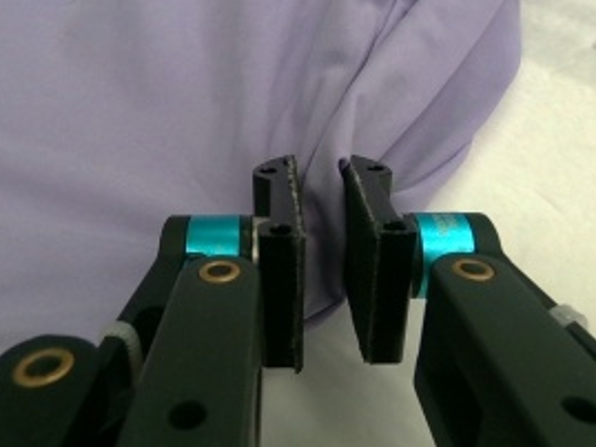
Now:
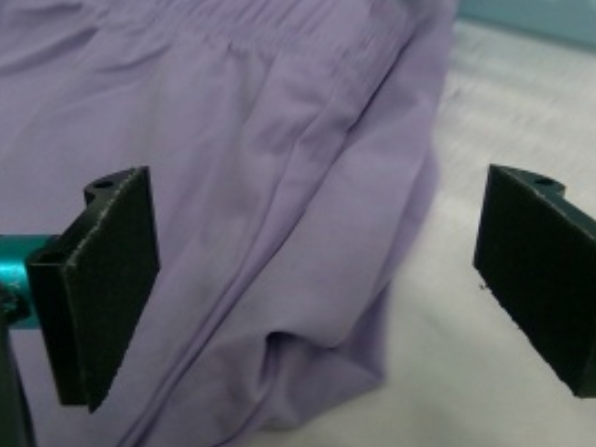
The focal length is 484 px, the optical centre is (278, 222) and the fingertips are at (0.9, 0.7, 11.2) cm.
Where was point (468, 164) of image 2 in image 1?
[575, 42]
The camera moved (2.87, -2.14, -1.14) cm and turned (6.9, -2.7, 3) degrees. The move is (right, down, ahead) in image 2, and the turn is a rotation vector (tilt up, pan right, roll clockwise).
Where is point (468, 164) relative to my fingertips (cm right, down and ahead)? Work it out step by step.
In image 1: (575, 42)
Lens distortion: small
Corrected for the turn = (575, 42) rotated by (-6.9, 2.7, -3) degrees = (587, 86)
Parallax in x = 587 - 468 = 119 px
Pixels from centre = 587 - 278 = 309 px
Depth = (focal length × move right - pixels from centre × move ahead) / parallax = (484 × 2.87 - 309 × (-1.14)) / 119 = (1389.08 - (-352.26)) / 119 = 1741.34 / 119 = 14.6 cm
Right of the camera = (x - centre x) × depth / focal length = (468 - 278) × 14.6 / 484 = 5.7 cm
Down from the camera = (y - centre y) × depth / focal length = (164 - 222) × 14.6 / 484 = -1.7 cm
Offset = (right, down, depth) - fingertips = (5.7, -1.7, 14.6) - (0.9, 0.7, 11.2) = (4.8, -2.4, 3.4) cm
Between the fingers? no
